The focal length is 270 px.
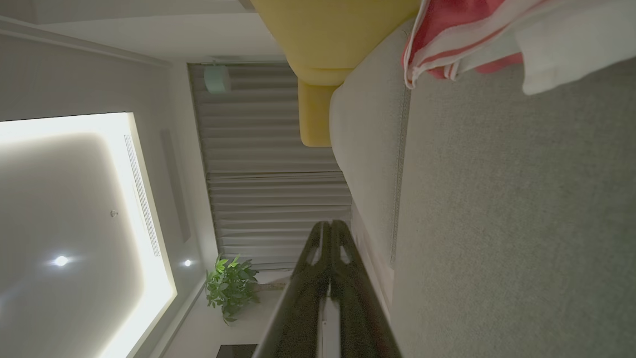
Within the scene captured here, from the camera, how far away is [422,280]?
0.283m

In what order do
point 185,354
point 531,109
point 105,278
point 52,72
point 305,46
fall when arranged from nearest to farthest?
point 531,109
point 305,46
point 52,72
point 105,278
point 185,354

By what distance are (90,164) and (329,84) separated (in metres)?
2.108

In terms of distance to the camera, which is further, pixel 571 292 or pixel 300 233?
pixel 300 233

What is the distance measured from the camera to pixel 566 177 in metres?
0.125

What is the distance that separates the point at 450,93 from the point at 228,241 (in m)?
4.250

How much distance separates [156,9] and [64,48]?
1086 mm

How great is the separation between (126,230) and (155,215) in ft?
1.156

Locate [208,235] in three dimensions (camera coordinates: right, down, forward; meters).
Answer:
(-1.614, 0.840, 4.030)

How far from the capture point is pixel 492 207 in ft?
0.576

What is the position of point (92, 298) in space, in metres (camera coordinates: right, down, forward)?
(-1.879, 0.991, 2.198)

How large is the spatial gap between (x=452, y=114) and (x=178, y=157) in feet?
13.109

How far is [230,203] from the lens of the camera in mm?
3944

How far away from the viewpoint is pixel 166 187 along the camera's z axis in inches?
134.27

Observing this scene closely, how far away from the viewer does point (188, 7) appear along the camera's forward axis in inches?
64.74

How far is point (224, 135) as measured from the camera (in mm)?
3703

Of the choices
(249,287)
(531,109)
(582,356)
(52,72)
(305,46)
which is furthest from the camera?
(249,287)

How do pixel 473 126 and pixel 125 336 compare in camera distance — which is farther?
pixel 125 336

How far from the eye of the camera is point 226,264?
11.607ft

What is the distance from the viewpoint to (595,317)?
0.105 meters

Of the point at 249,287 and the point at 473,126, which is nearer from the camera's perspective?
the point at 473,126

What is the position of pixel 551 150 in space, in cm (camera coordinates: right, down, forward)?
(11.8, -1.5, 13.4)

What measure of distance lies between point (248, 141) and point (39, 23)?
2223 millimetres
